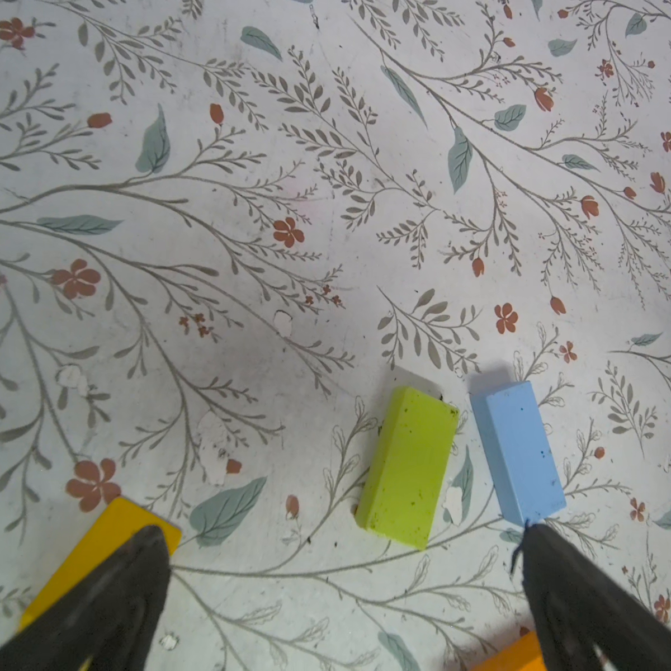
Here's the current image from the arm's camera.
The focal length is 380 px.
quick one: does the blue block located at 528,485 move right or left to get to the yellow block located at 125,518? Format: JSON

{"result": "left"}

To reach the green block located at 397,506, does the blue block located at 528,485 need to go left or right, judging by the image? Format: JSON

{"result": "left"}

